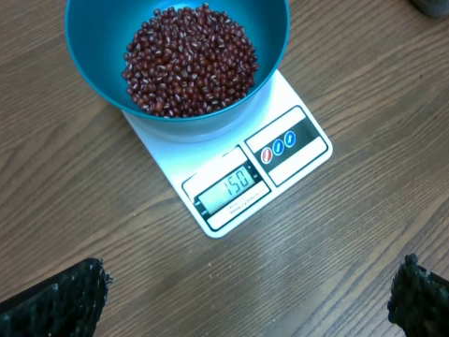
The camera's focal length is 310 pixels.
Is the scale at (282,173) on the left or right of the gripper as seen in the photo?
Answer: right
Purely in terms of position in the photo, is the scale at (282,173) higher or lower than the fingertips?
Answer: Higher.
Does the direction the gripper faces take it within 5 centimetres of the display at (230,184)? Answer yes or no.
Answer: No.
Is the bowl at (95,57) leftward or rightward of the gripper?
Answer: left
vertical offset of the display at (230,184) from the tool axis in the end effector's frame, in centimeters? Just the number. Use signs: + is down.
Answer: 7.0
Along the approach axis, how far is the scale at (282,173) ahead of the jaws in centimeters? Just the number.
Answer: 19.6
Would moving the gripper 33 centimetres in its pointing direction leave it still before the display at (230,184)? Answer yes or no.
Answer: No.
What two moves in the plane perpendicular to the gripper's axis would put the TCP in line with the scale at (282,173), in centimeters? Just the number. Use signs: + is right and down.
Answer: (2.7, 6.3)
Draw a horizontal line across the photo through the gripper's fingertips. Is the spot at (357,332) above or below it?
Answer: Below.
